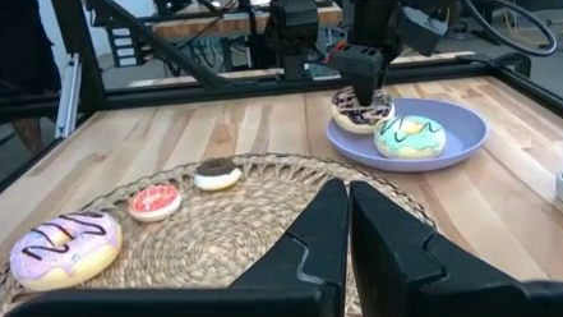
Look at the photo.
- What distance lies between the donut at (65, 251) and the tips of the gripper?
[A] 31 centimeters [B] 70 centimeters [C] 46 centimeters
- [A] 31 centimeters
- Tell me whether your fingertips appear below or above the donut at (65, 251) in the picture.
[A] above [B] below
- [A] above
